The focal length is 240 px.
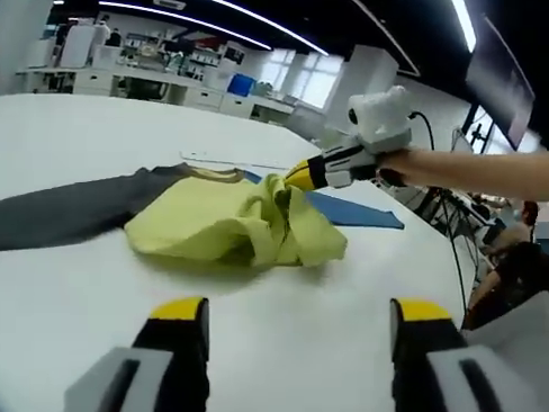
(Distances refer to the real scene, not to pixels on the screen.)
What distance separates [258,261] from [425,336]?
0.730ft

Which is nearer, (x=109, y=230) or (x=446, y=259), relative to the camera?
(x=109, y=230)

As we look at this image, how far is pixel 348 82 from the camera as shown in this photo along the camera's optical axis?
13.952ft

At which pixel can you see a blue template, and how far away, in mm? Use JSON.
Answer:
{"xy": [359, 211], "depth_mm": 575}

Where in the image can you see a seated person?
(522,263)

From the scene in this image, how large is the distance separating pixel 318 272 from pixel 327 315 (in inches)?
2.96

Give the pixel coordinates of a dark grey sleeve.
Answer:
(50,216)

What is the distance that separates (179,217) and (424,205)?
1048mm

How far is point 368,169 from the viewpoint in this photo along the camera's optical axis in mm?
285

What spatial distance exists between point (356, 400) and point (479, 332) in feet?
0.860

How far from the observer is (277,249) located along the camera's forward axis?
0.297m

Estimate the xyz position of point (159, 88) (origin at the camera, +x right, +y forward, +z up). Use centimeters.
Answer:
(-167.8, 279.3, 163.9)

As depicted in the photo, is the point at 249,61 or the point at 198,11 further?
the point at 249,61

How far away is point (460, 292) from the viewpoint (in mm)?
378

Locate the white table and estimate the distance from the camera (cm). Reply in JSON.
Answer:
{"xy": [297, 286], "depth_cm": 27.9}

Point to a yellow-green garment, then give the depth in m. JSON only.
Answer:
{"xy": [235, 224], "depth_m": 0.245}

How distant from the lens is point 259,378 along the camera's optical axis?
0.160 m

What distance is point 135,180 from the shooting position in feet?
1.123

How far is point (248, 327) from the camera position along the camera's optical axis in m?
0.205

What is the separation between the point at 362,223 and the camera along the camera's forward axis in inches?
20.10

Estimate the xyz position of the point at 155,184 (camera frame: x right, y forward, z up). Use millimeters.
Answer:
(-195, 354, 35)

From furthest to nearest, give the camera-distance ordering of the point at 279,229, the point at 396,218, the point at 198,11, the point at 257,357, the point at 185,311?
the point at 198,11 → the point at 396,218 → the point at 279,229 → the point at 257,357 → the point at 185,311
